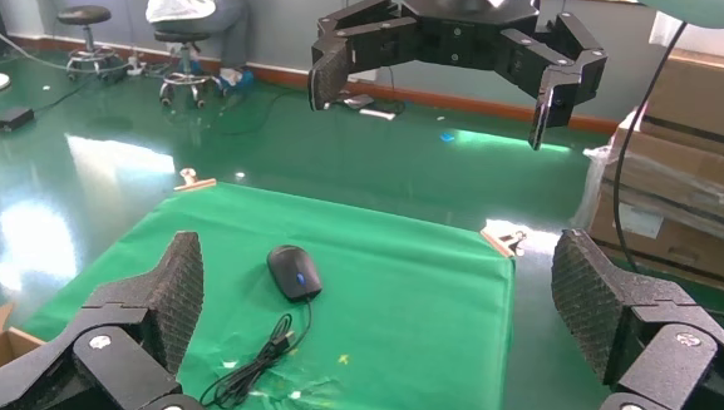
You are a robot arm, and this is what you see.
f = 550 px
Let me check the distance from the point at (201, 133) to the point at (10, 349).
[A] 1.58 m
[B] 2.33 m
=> [B] 2.33 m
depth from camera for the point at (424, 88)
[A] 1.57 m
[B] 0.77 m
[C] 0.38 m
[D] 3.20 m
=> [D] 3.20 m
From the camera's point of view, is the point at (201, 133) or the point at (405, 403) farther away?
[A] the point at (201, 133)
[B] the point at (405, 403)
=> [A] the point at (201, 133)
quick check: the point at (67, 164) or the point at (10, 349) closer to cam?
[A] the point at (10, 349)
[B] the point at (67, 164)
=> [A] the point at (10, 349)
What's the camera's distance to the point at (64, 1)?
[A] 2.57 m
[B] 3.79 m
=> [B] 3.79 m
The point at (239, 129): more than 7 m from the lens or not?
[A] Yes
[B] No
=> [B] No
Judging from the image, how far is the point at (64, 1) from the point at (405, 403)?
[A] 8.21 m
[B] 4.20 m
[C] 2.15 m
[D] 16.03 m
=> [B] 4.20 m
